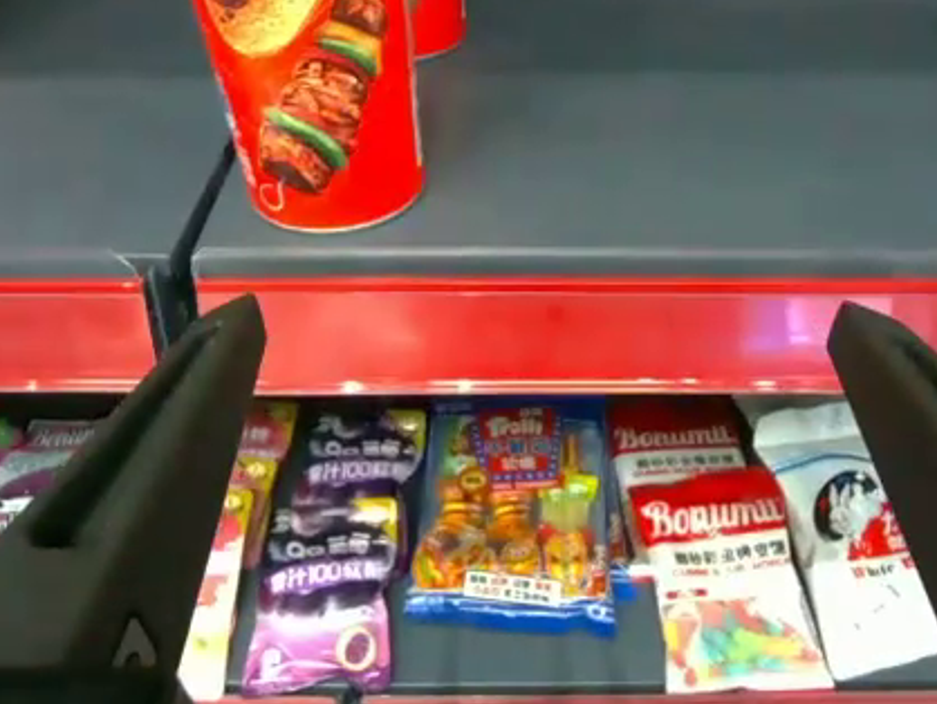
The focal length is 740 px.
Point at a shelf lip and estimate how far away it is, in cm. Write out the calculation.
Pixel: (545, 332)
Edges: (706, 279), (706, 391)
Size in the image = 391 − 279 = 112 px
Physical size ≈ 3.8 cm
Depth = focal length × physical size / size in the image = 740 × 3.8 / 112 = 25.1 cm
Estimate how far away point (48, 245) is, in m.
0.253
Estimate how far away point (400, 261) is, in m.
0.245
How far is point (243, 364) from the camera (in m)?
0.118
